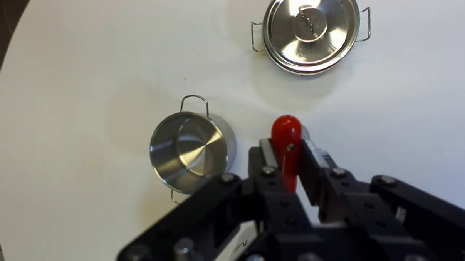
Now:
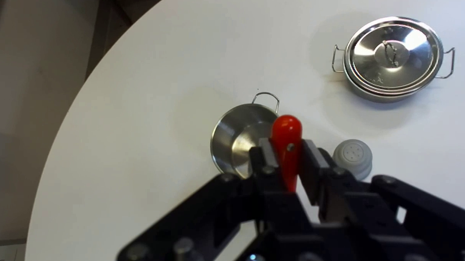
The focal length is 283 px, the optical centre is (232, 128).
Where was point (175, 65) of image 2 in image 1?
[84, 64]
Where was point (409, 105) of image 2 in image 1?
[335, 70]
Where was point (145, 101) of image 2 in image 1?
[66, 112]
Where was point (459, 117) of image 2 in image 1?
[380, 75]
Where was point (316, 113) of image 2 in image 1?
[248, 95]
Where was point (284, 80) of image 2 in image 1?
[208, 63]
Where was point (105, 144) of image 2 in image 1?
[42, 167]
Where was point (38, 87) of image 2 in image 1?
out of view
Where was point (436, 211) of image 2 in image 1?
on the gripper
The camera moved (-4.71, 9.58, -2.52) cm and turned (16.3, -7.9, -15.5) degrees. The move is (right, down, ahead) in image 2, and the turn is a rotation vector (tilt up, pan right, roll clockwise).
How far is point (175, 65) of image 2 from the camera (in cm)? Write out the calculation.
Match in image 1: (84, 64)
Lens distortion: small
Corrected for the turn = (84, 64) rotated by (-16.3, 7.9, 15.5) degrees = (145, 117)
Parallax in y = 117 − 65 = 52 px
Pixels from centre = 117 − 128 = -11 px
Depth = (focal length × move down − pixels from centre × move ahead) / parallax = (283 × 9.58 − (-11) × (-2.52)) / 52 = (2711.14 − 27.72) / 52 = 2683.42 / 52 = 51.6 cm
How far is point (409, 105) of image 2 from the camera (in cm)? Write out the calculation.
Match in image 1: (335, 70)
Lens distortion: small
Corrected for the turn = (335, 70) rotated by (-16.3, 7.9, 15.5) degrees = (383, 186)
Parallax in y = 186 − 105 = 81 px
Pixels from centre = 186 − 128 = 58 px
Depth = (focal length × move down − pixels from centre × move ahead) / parallax = (283 × 9.58 − 58 × (-2.52)) / 81 = (2711.14 − (-146.16)) / 81 = 2857.3 / 81 = 35.3 cm
